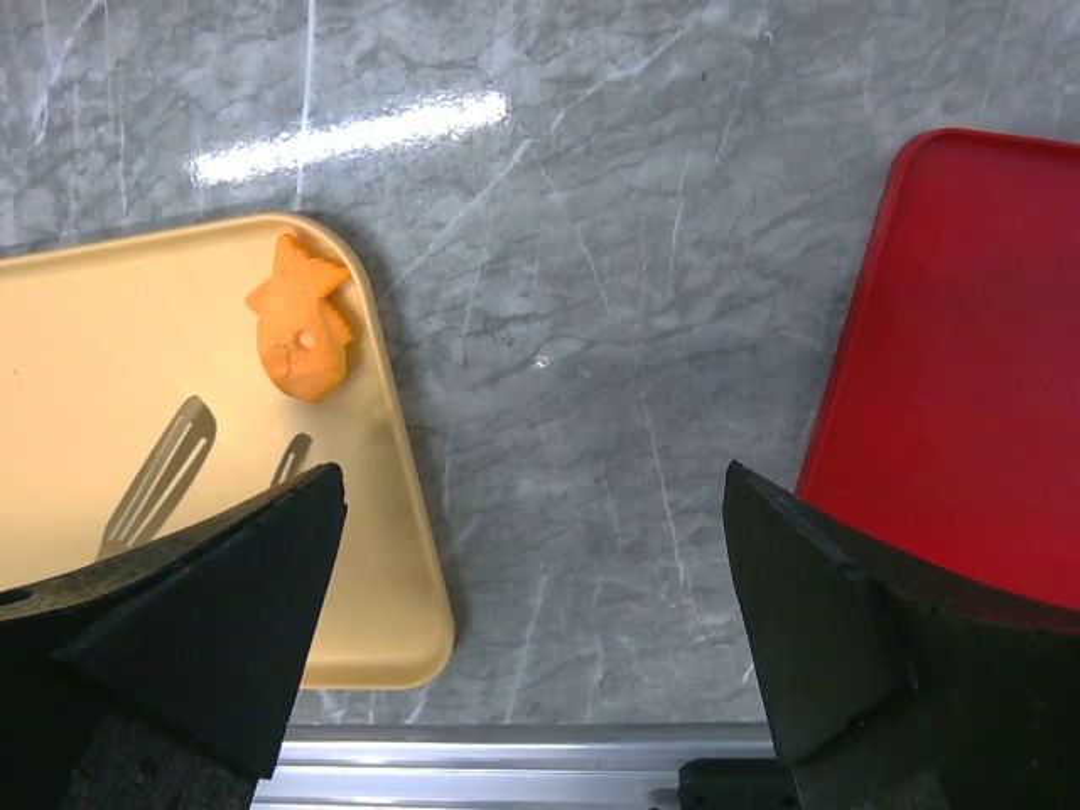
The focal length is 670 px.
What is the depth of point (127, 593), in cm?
7.9
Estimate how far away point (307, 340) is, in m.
0.256
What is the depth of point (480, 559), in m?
0.297
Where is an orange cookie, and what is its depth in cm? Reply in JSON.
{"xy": [301, 336], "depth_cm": 25.7}
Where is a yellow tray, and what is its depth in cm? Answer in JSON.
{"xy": [122, 328], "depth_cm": 28.3}
